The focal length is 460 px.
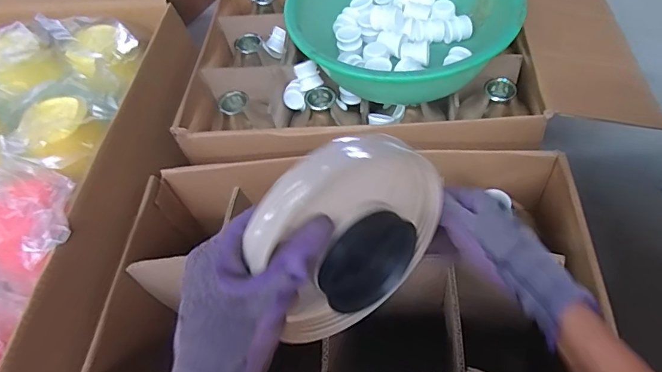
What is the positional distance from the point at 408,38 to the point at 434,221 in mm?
476

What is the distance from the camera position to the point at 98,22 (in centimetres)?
81.0

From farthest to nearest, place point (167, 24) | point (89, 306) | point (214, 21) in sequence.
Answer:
point (214, 21)
point (167, 24)
point (89, 306)

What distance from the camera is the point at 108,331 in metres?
0.584

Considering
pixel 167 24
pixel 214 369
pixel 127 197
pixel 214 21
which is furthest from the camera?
pixel 214 21

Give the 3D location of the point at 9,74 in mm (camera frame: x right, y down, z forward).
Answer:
(-496, -175, 749)

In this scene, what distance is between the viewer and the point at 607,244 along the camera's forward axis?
87.4 centimetres

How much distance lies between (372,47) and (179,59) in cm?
35.4

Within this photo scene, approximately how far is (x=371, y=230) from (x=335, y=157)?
0.061m

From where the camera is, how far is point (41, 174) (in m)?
0.610

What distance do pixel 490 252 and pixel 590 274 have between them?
0.258 m

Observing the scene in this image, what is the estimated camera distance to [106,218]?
633 millimetres

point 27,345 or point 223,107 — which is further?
point 223,107

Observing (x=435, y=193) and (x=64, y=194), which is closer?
(x=435, y=193)

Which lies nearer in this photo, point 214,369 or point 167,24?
point 214,369

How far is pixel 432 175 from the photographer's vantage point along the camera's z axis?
33.2 centimetres

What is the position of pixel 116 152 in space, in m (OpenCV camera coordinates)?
(-0.298, -0.049, 0.671)

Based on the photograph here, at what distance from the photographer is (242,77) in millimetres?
849

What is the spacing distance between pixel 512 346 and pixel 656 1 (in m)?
1.683

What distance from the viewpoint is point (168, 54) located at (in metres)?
0.792

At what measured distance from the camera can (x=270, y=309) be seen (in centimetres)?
25.8

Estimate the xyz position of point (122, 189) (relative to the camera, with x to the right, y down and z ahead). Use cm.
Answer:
(-29.2, 0.4, 67.8)

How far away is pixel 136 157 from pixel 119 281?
197mm
